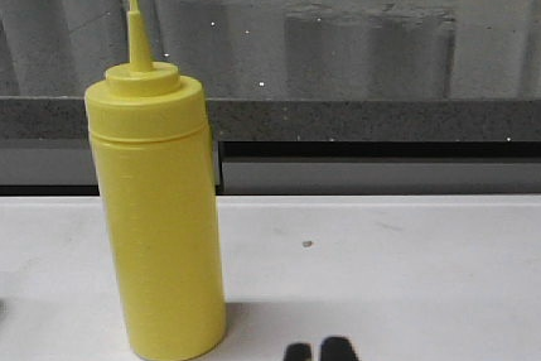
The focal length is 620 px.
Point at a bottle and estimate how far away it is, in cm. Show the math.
Pixel: (149, 128)
Edges: (97, 176), (211, 159)
Apparent size = √((211 − 97)² + (176 − 159)²) = 115 px
Physical size ≈ 6.0 cm
Distance from the camera = focal length × physical size ÷ apparent size = 620 × 6.0 ÷ 115 = 32.3 cm
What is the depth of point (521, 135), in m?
0.556
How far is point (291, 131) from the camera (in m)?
0.559
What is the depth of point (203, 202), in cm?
34.5
